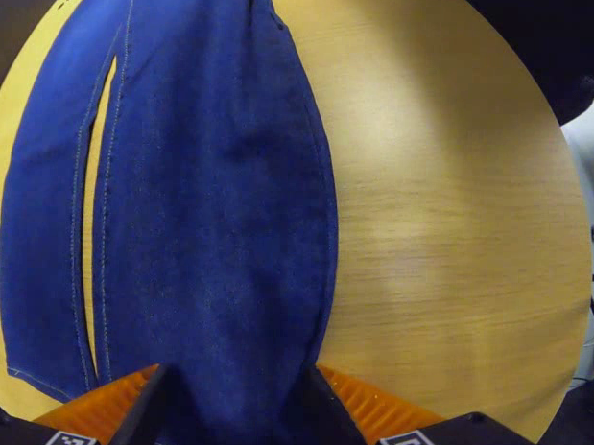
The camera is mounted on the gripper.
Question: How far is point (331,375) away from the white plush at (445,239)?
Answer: I can't find the white plush in this picture.

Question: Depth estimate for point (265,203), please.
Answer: About 13.1 centimeters

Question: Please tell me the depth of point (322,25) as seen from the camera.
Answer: About 14.4 centimeters

